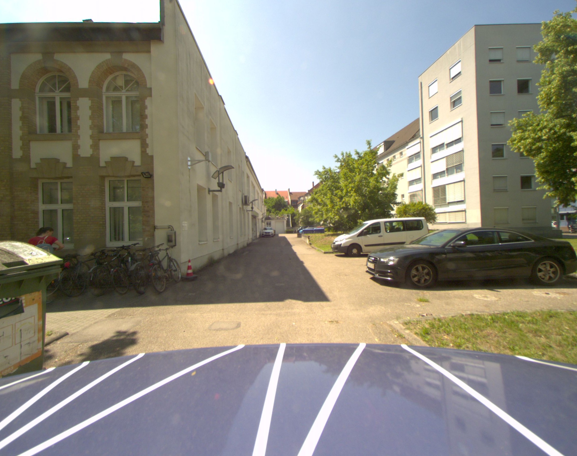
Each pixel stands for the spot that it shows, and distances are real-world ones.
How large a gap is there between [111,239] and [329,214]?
58.8 feet

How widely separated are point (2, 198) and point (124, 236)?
11.8 ft

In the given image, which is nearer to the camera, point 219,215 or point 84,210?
point 84,210

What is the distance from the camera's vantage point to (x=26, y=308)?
1938 mm

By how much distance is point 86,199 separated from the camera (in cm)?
711

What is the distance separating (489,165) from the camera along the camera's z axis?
2271cm

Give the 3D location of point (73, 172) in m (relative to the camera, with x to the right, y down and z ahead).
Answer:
(-6.62, -1.69, 7.09)

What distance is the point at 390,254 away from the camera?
612cm

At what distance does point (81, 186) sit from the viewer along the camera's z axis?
7.10 m

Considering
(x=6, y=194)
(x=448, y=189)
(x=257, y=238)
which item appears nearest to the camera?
(x=6, y=194)

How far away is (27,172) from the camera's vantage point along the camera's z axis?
7.06 m

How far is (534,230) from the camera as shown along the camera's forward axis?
2291cm

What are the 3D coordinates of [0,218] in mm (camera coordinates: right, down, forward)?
(-8723, -267, 6915)

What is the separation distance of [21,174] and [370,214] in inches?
831

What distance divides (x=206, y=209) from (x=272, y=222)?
53609 millimetres

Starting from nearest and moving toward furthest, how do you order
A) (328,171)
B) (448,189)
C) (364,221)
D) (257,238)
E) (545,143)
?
(545,143) → (364,221) → (328,171) → (448,189) → (257,238)

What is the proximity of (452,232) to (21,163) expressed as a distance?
89.7ft

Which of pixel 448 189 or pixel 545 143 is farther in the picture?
pixel 448 189

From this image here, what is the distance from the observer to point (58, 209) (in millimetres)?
7310

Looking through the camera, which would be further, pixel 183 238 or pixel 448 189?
pixel 448 189

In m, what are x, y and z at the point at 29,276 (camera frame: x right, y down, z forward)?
(-2.27, 0.43, 2.01)

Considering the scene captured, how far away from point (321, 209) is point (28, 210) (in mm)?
19544

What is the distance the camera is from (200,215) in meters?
9.82
